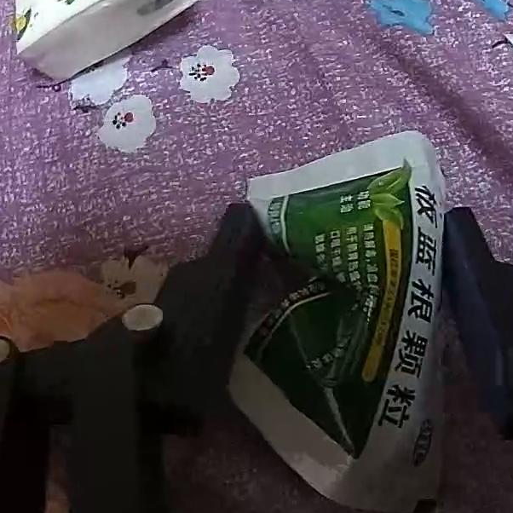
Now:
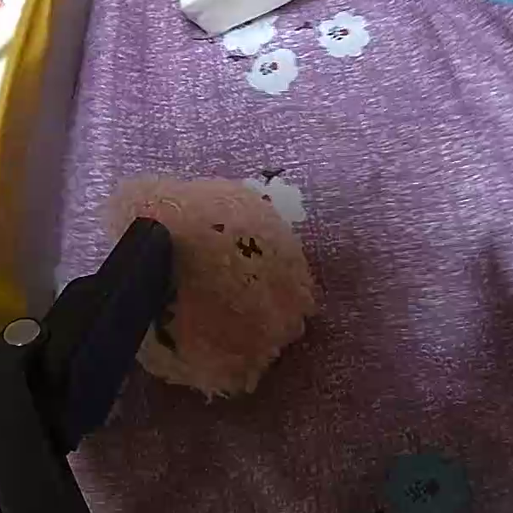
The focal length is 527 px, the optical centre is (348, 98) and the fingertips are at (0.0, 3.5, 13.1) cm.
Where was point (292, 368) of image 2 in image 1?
[187, 487]
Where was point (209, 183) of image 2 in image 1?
[45, 280]
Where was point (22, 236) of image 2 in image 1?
out of view
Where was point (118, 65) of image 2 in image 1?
out of view
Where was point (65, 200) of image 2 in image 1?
out of view
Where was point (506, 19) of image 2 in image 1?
[400, 45]
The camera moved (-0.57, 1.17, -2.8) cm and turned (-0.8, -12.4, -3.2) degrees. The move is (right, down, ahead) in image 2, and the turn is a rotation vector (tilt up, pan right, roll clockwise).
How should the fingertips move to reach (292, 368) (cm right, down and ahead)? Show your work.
Same point in image 1: (187, 487)
Lens distortion: too large to triangulate
Depth: about 11.8 cm
Right of the camera: about -1.4 cm
Down from the camera: about 6.7 cm
Offset = (right, down, depth) - fingertips = (-1.4, 6.7, 11.8) - (0.0, 3.5, 13.1) = (-1.4, 3.2, -1.3) cm
Is that point where the fingertips would close? no
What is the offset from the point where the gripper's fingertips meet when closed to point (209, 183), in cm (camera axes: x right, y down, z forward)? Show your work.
Same point in image 1: (45, 280)
Lens distortion: too large to triangulate
Depth: about 13.1 cm
Right of the camera: about -3.6 cm
Down from the camera: about 2.2 cm
Offset = (right, down, depth) - fingertips = (-3.6, 2.2, 13.1) - (0.0, 3.5, 13.1) = (-3.6, -1.3, 0.0) cm
Is that point where the fingertips would close? maybe
